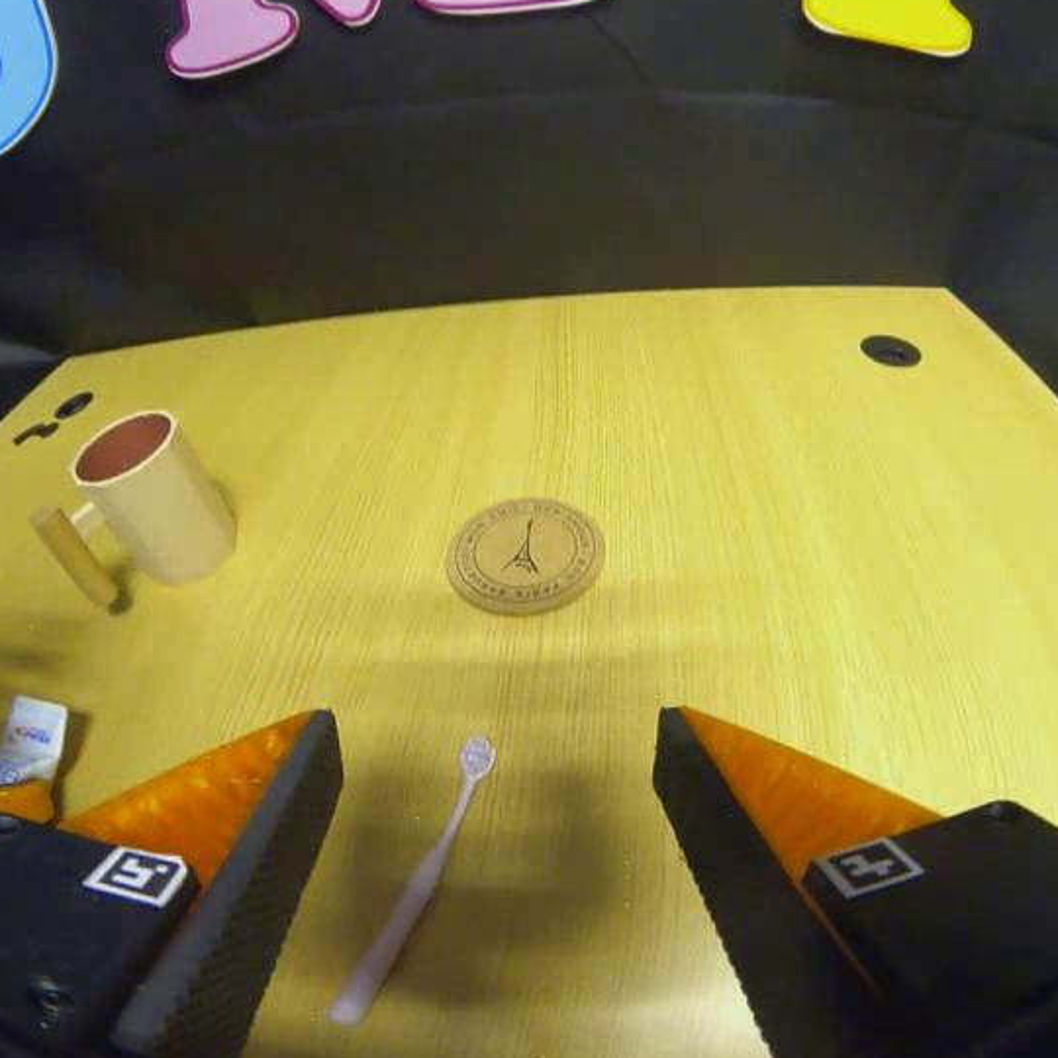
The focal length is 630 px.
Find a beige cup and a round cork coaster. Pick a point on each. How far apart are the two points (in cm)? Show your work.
Beige cup: pixel (140, 473), depth ≈ 31.7 cm
Round cork coaster: pixel (531, 547), depth ≈ 34.6 cm
Gap across the image ≈ 22.2 cm
Depth gap = 34.6 − 31.7 = 2.9 cm
Distance = √(gap across the image² + depth gap²) = √(22.2² + 2.9²) = 22.4 cm
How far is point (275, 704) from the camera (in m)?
0.29
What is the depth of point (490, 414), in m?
0.47
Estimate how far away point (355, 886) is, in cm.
20.0
